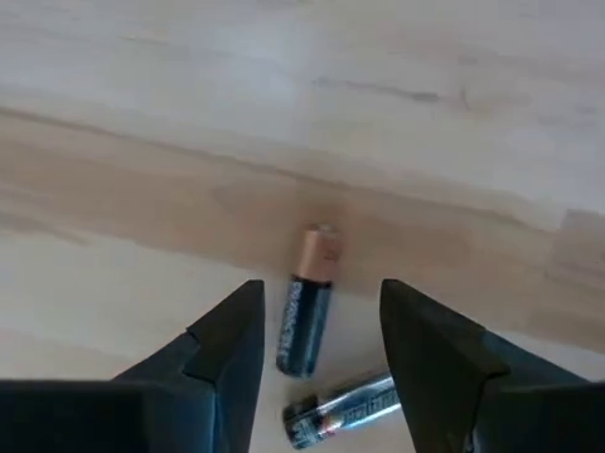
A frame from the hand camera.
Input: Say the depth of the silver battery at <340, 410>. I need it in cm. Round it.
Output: 13 cm.
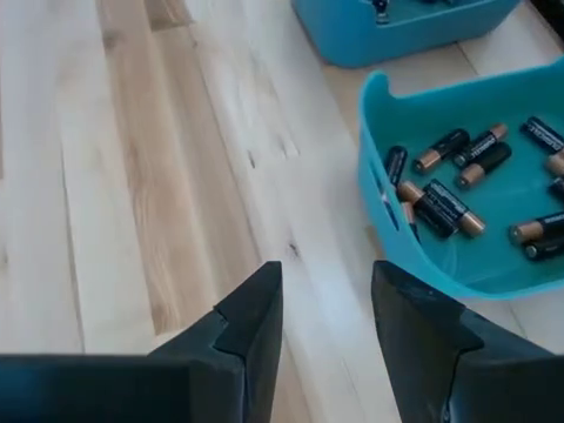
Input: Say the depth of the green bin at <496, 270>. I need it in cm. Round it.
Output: 25 cm.
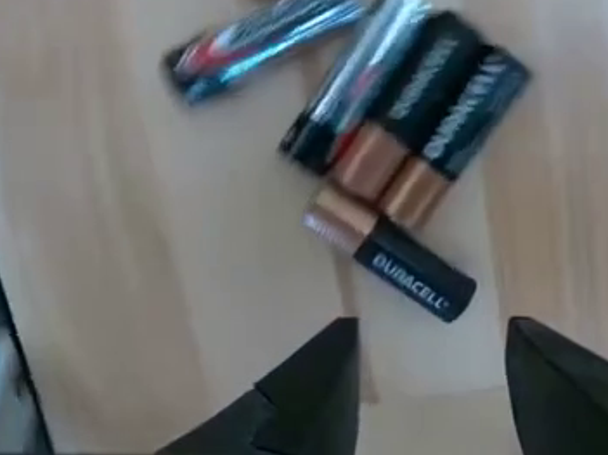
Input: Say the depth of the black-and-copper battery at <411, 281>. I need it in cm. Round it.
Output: 14 cm.
